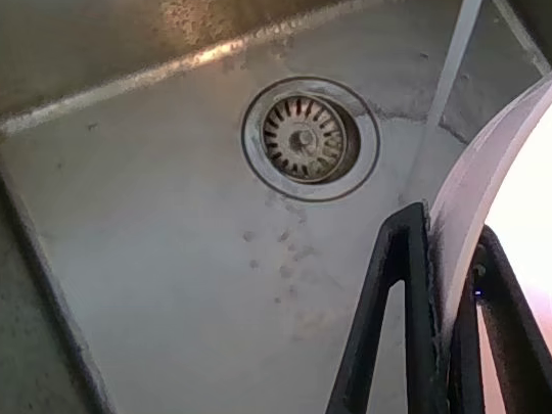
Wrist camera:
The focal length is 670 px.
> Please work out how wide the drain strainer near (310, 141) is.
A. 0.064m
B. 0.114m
B.
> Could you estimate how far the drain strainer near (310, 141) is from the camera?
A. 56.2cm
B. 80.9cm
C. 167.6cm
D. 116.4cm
A.
